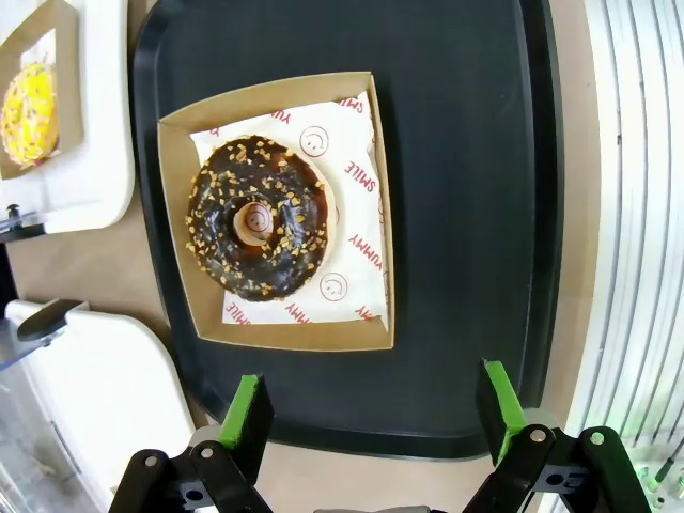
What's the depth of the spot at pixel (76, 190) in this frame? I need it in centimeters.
27.0 cm.

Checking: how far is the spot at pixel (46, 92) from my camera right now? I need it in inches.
9.3 in.

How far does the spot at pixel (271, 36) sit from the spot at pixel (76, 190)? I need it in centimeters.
20.8 cm.

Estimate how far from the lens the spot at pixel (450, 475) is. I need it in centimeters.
26.1 cm.

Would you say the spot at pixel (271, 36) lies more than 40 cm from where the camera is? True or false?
False.

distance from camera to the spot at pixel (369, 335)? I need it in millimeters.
227 mm.

